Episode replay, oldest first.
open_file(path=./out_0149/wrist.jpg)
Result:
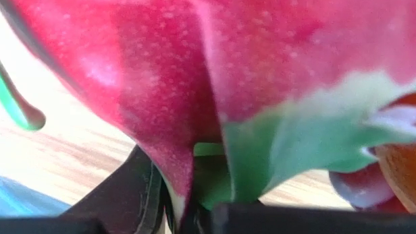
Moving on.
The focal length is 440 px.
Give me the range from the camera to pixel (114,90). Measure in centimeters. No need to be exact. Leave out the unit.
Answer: 8
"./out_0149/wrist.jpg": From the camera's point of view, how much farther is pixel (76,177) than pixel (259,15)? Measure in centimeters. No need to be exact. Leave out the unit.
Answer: 21
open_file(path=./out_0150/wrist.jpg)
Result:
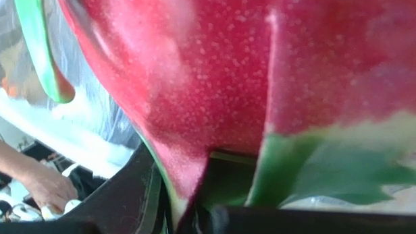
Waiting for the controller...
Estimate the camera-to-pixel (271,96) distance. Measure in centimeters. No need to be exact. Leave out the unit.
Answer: 7
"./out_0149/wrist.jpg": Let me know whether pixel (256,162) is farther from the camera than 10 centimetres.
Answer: Nope
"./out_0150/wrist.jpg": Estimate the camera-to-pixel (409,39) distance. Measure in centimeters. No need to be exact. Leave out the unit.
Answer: 7
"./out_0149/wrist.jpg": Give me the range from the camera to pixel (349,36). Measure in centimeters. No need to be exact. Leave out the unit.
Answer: 7
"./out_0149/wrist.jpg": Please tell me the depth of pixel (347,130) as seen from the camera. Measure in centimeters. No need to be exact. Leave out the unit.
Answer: 8
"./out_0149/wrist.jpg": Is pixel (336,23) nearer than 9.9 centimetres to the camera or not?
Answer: Yep
